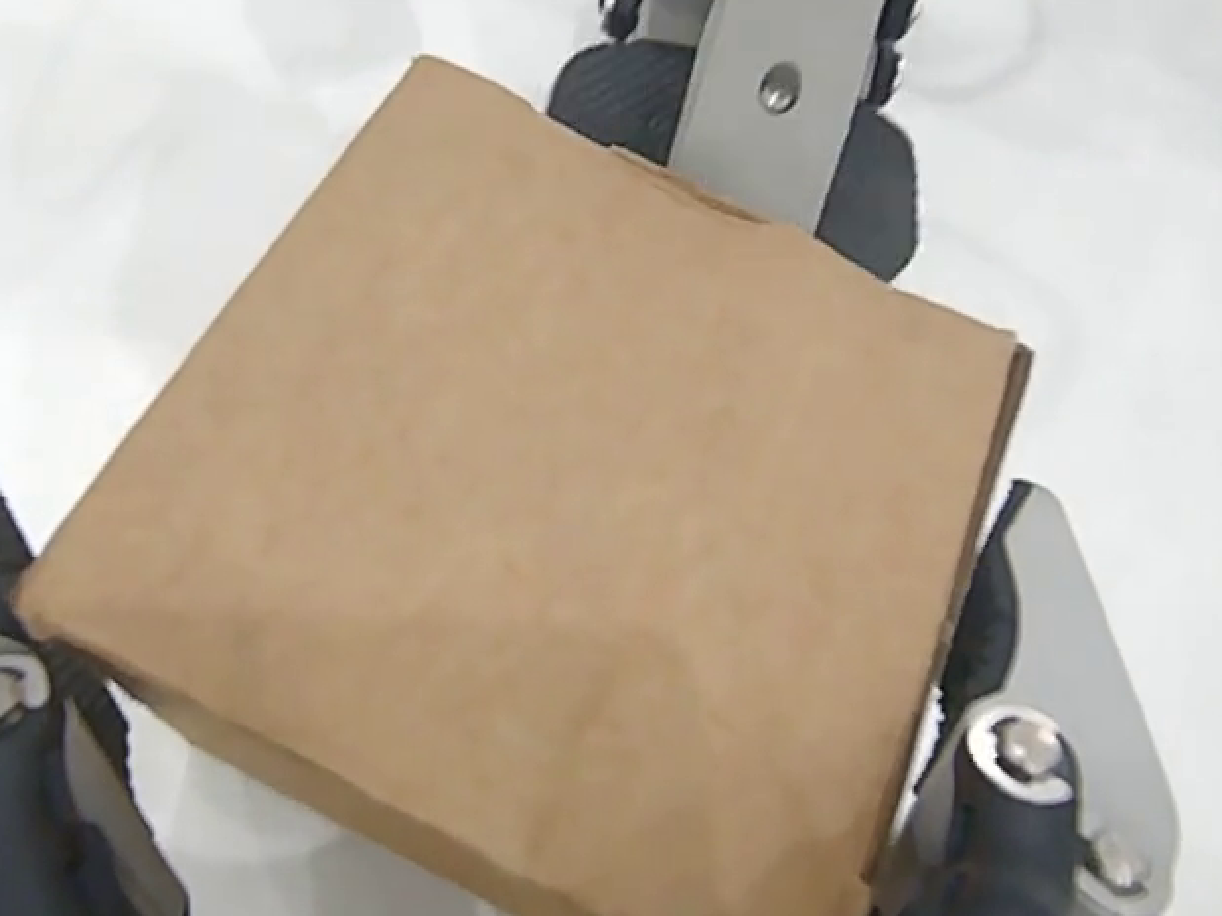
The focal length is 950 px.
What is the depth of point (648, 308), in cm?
10.6
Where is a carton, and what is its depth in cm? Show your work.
Location: (543, 571)
Edge pixels: (192, 350), (920, 700)
Apparent span = √((920 − 192)² + (700 − 350)²) = 808 px
Actual span ≈ 8.3 cm
Distance from the camera = focal length × actual span ÷ apparent span = 950 × 8.3 ÷ 808 = 9.8 cm
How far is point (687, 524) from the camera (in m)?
0.098
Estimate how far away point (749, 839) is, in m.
0.088
